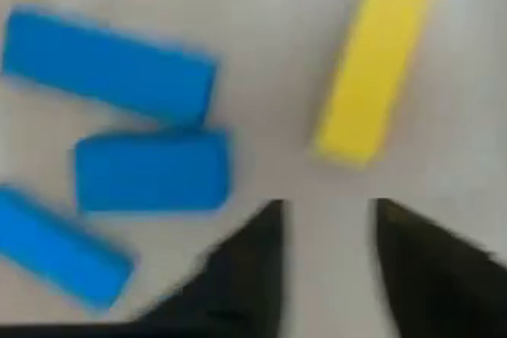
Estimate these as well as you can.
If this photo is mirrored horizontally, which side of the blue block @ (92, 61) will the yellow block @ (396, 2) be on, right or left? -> left
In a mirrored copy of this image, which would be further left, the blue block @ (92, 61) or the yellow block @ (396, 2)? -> the yellow block
